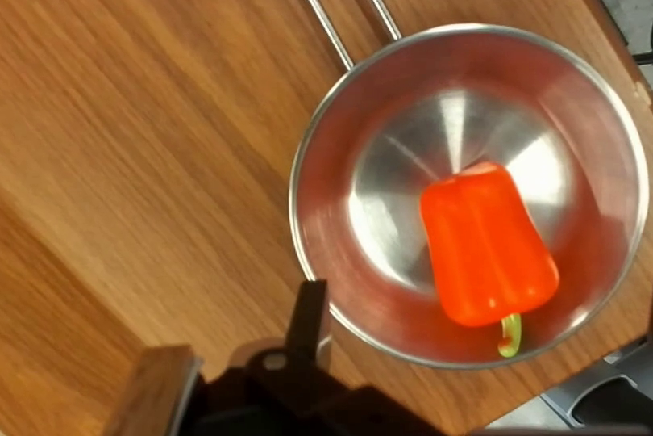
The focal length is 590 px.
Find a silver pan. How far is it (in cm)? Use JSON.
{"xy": [327, 211], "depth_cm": 25.1}
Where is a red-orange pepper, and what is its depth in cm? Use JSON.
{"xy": [488, 247], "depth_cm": 22.1}
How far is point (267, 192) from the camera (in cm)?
26.6
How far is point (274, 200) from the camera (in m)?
0.267
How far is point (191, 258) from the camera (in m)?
0.277
